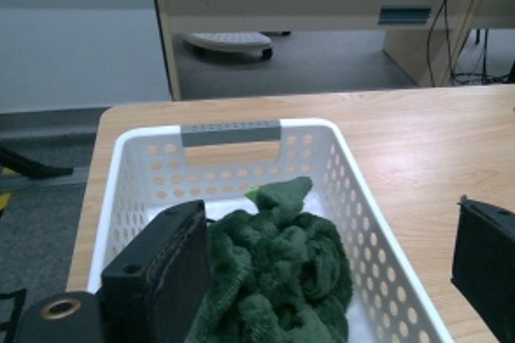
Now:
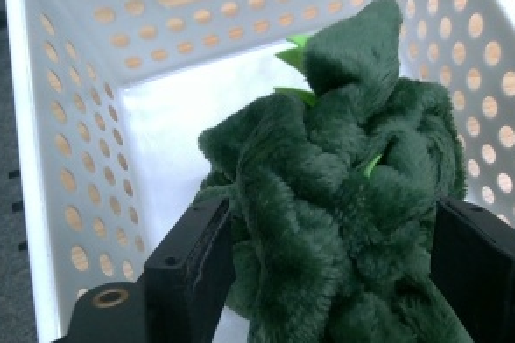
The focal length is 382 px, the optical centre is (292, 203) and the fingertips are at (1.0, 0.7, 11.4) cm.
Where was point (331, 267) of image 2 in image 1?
[243, 268]
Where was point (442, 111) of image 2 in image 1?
[333, 237]
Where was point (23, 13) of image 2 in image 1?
[120, 154]
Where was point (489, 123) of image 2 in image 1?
[368, 263]
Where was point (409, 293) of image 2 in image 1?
[287, 307]
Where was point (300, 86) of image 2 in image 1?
[254, 211]
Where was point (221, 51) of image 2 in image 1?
[216, 197]
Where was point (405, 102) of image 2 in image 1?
[306, 223]
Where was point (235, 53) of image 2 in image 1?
[224, 200]
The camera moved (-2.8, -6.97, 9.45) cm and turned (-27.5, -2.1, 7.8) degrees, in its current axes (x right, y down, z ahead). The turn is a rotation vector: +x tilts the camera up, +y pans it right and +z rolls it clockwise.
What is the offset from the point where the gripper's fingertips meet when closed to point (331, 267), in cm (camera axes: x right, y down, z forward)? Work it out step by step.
Match in image 1: (243, 268)
Lens distortion: small
With the camera's turn undone = (243, 268) rotated by (27.5, 2.1, -7.8) degrees = (253, 86)
Parallax in y = 86 − 267 = -181 px
Pixels from centre = 86 − 203 = -117 px
Depth = (focal length × move down − pixels from centre × move ahead) / parallax = (382 × (-6.97) − (-117) × 9.45) / (-181) = (-2662.54 − (-1105.65)) / (-181) = -1556.89 / (-181) = 8.6 cm
Right of the camera = (x − centre x) × depth / focal length = (331 − 292) × 8.6 / 382 = 0.9 cm
Down from the camera = (y − centre y) × depth / focal length = (267 − 203) × 8.6 / 382 = 1.4 cm
Offset = (right, down, depth) − fingertips = (0.9, 1.4, 8.6) − (1.0, 0.7, 11.4) = (-0.1, 0.7, -2.8) cm
If I closed now, would that point be between the fingertips? maybe
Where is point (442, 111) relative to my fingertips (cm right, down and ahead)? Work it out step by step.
Match in image 1: (333, 237)
Lens distortion: small
With the camera's turn undone = (333, 237) rotated by (27.5, 2.1, -7.8) degrees = (343, 38)
Parallax in x = 343 − 442 = -99 px
Pixels from centre = 343 − 292 = 51 px
Depth = (focal length × move right − pixels from centre × move ahead) / parallax = (382 × (-2.8) − 51 × 9.45) / (-99) = (-1069.6 − 481.95) / (-99) = -1551.55 / (-99) = 15.7 cm
Right of the camera = (x − centre x) × depth / focal length = (442 − 292) × 15.7 / 382 = 6.2 cm
Down from the camera = (y − centre y) × depth / focal length = (111 − 203) × 15.7 / 382 = -3.8 cm
Offset = (right, down, depth) − fingertips = (6.2, -3.8, 15.7) − (1.0, 0.7, 11.4) = (5.2, -4.5, 4.3) cm
If I closed now, would that point be between the fingertips? no
